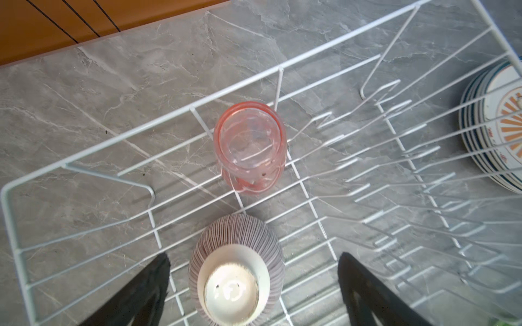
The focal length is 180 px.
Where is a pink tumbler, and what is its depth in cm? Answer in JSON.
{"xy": [249, 130], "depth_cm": 15.3}
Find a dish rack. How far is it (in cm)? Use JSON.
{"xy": [470, 268], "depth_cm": 24.4}
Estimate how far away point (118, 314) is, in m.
0.060
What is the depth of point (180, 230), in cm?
25.0
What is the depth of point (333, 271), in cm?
24.2
